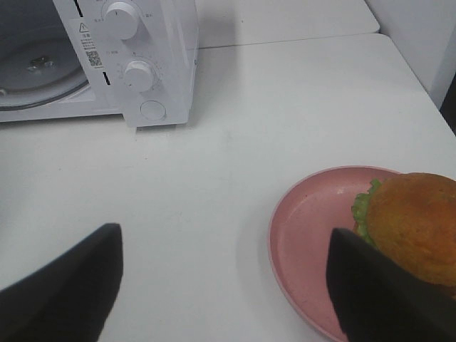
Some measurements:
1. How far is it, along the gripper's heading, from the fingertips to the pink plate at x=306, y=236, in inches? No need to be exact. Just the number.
9
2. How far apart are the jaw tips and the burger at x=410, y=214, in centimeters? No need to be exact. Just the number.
25
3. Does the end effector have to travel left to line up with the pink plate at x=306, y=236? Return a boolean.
false
